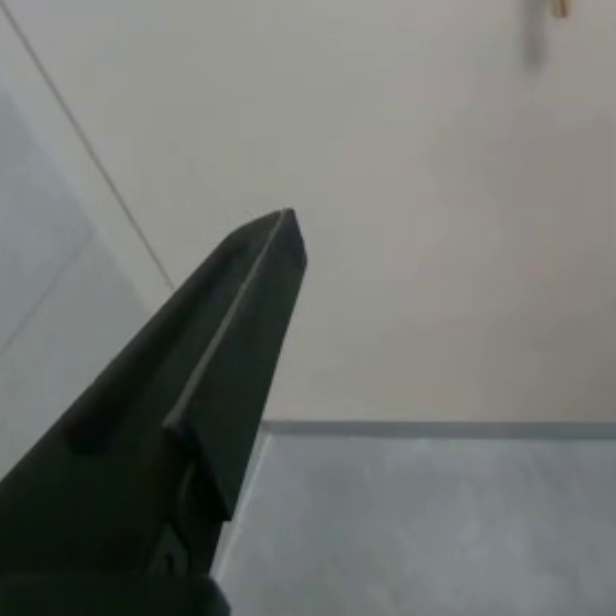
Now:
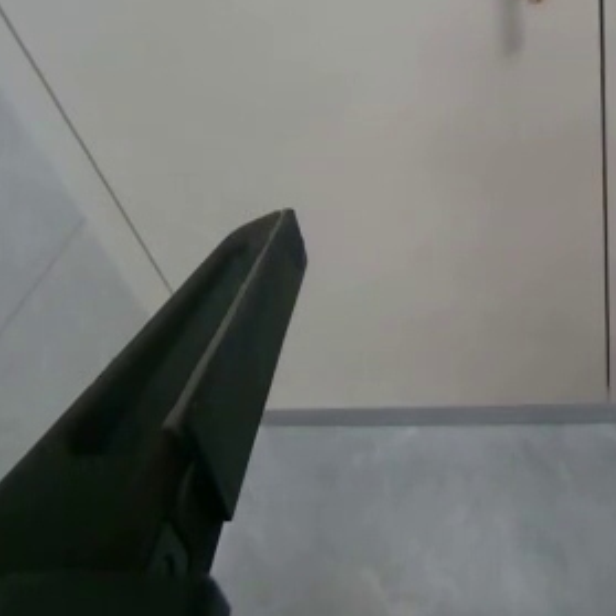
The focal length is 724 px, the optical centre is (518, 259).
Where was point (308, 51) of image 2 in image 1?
[323, 62]
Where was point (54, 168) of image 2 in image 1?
[63, 177]
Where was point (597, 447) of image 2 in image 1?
[611, 463]
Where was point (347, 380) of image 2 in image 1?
[358, 393]
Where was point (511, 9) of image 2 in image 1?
[534, 21]
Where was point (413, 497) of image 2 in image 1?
[424, 512]
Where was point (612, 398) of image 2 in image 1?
out of view
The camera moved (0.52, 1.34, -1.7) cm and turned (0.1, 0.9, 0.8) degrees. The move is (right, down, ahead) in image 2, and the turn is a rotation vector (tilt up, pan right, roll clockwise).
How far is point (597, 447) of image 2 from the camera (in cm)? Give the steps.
In image 1: (611, 463)
Lens distortion: small
With the camera's turn undone = (611, 463) rotated by (-0.1, -0.9, -0.8) degrees = (602, 463)
Parallax in y = 463 - 447 = 16 px
Pixels from centre = 463 - 259 = 204 px
Depth = (focal length * move down - pixels from centre * move ahead) / parallax = (724 * 1.34 - 204 * (-1.7)) / 16 = (970.16 - (-346.8)) / 16 = 1316.96 / 16 = 82.3 cm
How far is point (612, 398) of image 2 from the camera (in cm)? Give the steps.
In image 1: out of view, so can't triangulate
Depth: about 73.3 cm
